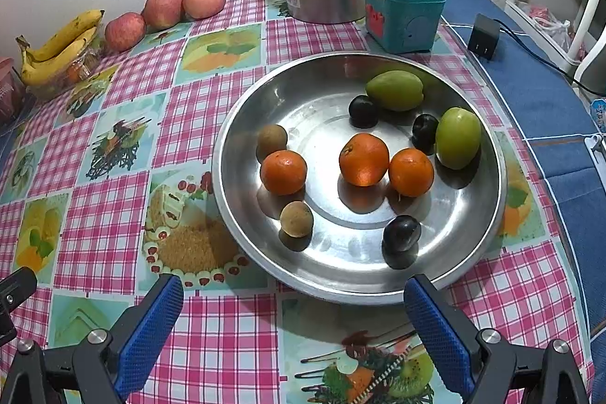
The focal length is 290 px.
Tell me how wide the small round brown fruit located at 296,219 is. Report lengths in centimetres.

2.3 centimetres wide.

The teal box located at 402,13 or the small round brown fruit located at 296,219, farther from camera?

the teal box

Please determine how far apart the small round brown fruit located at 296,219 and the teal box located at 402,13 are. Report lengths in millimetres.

Around 253 millimetres.

